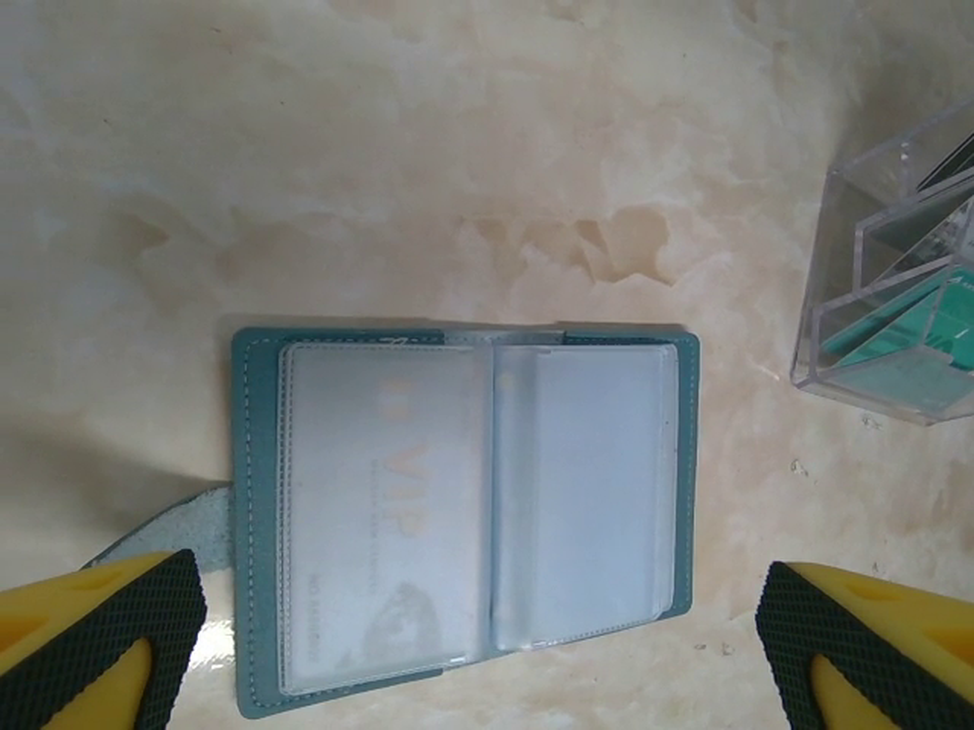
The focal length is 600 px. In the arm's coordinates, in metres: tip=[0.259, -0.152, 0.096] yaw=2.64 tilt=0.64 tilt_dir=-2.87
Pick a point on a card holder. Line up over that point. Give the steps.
Card holder: at (464, 519)
Spot straight below the gripper: (350, 490)
Gap right in the picture ≈ 0.034 m
Gap up in the picture ≈ -0.011 m
Picture right, in the arm's axes = (cos(yaw), sin(yaw)) = (cos(2.64), sin(2.64)) = (-0.877, 0.481)
Picture up, in the arm's axes = (-sin(yaw), cos(yaw)) = (-0.481, -0.877)
Move = gap right × picture right + gap up × picture up = 0.034 × (-0.877, 0.481) + (-0.011) × (-0.481, -0.877) = (-0.025, 0.026) m
New position = tip + move = (0.259, -0.152) + (-0.025, 0.026) = (0.234, -0.126) m
Distance to move = √((-0.025)² + 0.026²) = 0.036 m
Lined up already (within 0.02 m)? 0.036 ≥ 0.02, so no
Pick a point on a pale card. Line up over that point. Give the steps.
Pale card: at (382, 519)
Spot straight below the gripper: (350, 490)
Gap right in the picture ≈ 0.009 m
Gap up in the picture ≈ -0.009 m
Picture right, in the arm's axes = (cos(yaw), sin(yaw)) = (cos(2.64), sin(2.64)) = (-0.877, 0.481)
Picture up, in the arm's axes = (-sin(yaw), cos(yaw)) = (-0.481, -0.877)
Move = gap right × picture right + gap up × picture up = 0.009 × (-0.877, 0.481) + (-0.009) × (-0.481, -0.877) = (-0.004, 0.012) m
New position = tip + move = (0.259, -0.152) + (-0.004, 0.012) = (0.255, -0.140) m
Distance to move = √((-0.004)² + 0.012²) = 0.013 m
Lined up already (within 0.02 m)? 0.013 < 0.02, so yes
